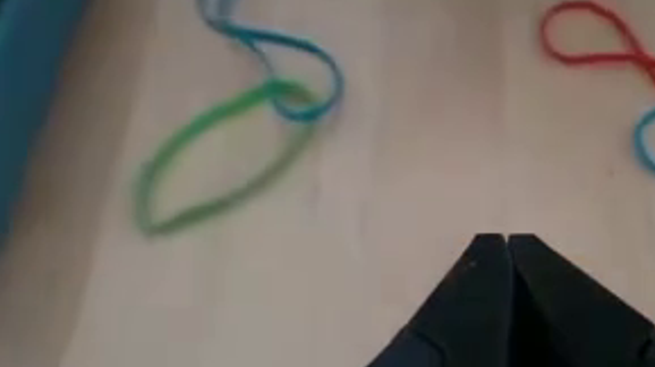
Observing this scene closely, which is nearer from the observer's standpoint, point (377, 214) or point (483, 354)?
point (483, 354)

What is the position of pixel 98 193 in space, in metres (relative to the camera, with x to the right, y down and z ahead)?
(-0.080, 0.003, 0.271)

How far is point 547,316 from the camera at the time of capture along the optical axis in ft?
0.252

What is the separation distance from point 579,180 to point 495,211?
0.031 metres

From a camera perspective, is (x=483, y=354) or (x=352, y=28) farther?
(x=352, y=28)

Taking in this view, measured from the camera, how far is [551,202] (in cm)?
23.9

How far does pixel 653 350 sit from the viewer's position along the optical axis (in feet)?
0.219

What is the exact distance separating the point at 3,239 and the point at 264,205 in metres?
0.091

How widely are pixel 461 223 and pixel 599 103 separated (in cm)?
6.8

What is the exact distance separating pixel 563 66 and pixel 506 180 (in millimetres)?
52

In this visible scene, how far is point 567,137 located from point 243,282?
0.121m

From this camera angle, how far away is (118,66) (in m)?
0.296

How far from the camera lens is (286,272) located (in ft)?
0.804

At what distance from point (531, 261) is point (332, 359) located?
0.146m

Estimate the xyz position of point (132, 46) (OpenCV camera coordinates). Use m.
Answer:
(-0.076, -0.055, 0.299)

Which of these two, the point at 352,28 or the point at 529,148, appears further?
the point at 352,28

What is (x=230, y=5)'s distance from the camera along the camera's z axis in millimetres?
301

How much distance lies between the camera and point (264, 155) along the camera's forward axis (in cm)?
26.6

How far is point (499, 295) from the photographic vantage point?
8.1cm

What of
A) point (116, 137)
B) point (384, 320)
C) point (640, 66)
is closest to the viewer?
point (384, 320)

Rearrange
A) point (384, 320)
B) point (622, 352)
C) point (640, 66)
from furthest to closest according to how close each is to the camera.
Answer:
point (640, 66) → point (384, 320) → point (622, 352)

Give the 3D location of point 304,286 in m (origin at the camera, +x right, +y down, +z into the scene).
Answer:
(-0.006, 0.033, 0.242)

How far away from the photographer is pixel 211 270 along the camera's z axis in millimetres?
250
